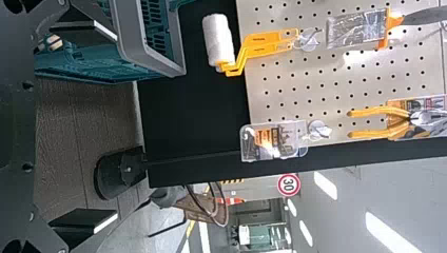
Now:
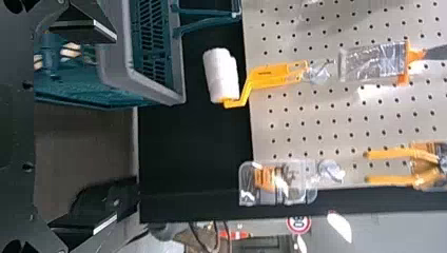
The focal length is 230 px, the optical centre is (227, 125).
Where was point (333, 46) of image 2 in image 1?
[321, 15]
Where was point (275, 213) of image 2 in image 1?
[272, 170]
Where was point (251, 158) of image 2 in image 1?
[248, 122]
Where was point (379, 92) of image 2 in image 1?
[362, 57]
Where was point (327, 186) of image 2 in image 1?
[316, 142]
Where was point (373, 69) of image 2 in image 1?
[357, 35]
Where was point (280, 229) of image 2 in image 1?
[271, 193]
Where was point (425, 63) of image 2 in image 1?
[404, 28]
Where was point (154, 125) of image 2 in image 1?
[155, 98]
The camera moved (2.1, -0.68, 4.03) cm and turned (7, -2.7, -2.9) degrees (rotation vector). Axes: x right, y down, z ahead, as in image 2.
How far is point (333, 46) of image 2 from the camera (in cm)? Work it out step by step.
Match in image 1: (321, 15)
Lens distortion: small
Without the rotation = (321, 15) rotated by (-7, 2.7, 2.9) degrees = (334, 51)
Shift in y = 51 - 46 = 5 px, too small to triangulate
Depth by eye: about 43.9 cm
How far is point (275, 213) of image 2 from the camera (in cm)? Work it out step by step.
Match in image 1: (272, 170)
Lens distortion: small
Without the rotation = (272, 170) rotated by (-7, 2.7, 2.9) degrees = (282, 203)
Shift in y = 203 - 213 = -10 px
Pixels from centre = 203 - 125 = 78 px
Depth = (focal length * move down - pixels from centre * move ahead) / shift = (230 * (-0.68) - 78 * 4.03) / (-10) = (-156.4 - 314.34) / (-10) = -470.74 / (-10) = 47.1 cm
